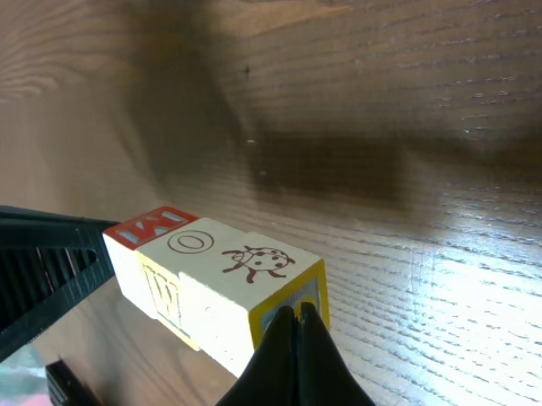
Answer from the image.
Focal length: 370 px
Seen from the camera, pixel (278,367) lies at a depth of 2.5 in.
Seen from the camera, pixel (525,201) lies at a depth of 4.2 in.
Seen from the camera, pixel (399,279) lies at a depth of 5.6 in.
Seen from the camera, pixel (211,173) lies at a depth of 8.6 in.
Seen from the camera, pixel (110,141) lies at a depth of 12.3 in.
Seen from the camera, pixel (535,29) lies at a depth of 3.9 in.
